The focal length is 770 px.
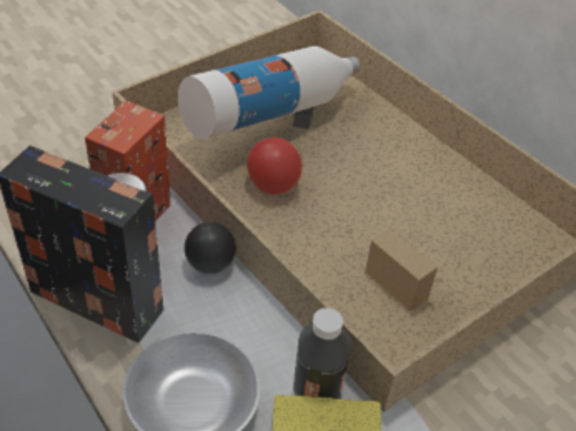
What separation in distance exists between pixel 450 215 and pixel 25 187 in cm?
58.1

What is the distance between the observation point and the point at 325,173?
113.9cm

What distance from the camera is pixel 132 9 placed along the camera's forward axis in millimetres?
1431

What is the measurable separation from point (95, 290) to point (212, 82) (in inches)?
13.06

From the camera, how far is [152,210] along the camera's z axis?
820 mm

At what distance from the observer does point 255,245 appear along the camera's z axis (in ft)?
3.14

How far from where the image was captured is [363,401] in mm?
842

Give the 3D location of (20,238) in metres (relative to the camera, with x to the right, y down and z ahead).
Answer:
(-0.309, 0.027, 0.880)

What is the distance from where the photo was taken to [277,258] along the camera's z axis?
925 millimetres

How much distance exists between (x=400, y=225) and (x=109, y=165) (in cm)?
40.4

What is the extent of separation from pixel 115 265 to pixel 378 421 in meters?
0.33

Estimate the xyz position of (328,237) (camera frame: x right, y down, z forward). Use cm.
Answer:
(5.5, 2.9, 105.1)

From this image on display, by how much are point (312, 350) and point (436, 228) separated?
345 mm

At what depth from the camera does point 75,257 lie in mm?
850

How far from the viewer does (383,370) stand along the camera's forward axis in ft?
2.73

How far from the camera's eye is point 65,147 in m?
1.15

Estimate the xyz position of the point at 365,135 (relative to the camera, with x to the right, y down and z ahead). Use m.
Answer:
(0.119, -0.123, 1.205)
